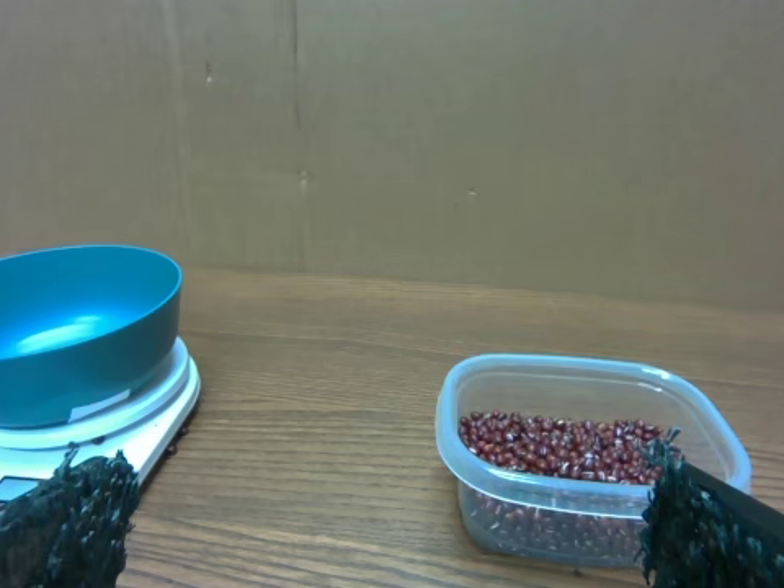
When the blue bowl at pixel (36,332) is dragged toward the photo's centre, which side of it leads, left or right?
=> right
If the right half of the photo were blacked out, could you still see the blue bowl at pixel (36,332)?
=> yes
